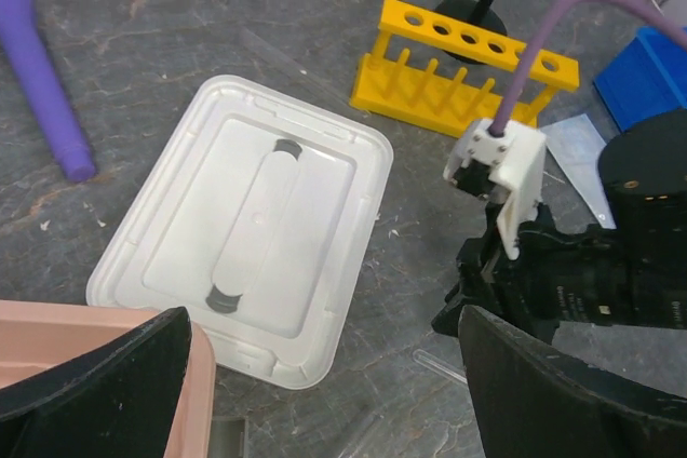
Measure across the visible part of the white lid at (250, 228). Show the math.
Real size ≈ 22.0 cm
Opposite edges: (142, 186), (358, 271)
Size in the image = √((358 - 142)² + (271 - 186)²) = 232 px
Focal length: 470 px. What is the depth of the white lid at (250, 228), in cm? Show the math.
Distance = focal length × real size / size in the image = 470 × 22.0 / 232 = 44.6 cm
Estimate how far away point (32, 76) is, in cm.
43.8
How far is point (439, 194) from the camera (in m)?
0.521
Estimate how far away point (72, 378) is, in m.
0.090
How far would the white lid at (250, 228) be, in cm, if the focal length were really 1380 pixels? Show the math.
Distance = focal length × real size / size in the image = 1380 × 22.0 / 232 = 130.9 cm
